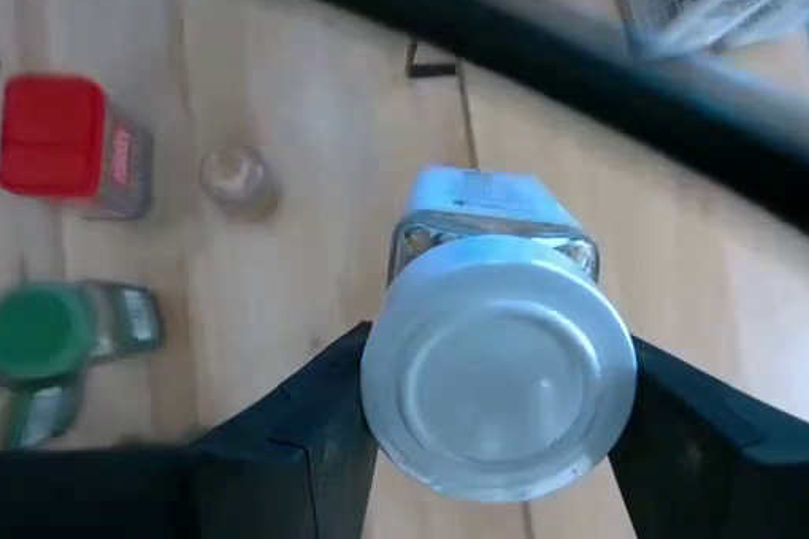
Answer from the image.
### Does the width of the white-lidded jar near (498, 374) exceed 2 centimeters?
yep

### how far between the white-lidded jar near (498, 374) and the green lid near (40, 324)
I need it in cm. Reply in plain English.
The straight-line distance between the white-lidded jar near (498, 374) and the green lid near (40, 324) is 24.7 centimeters.

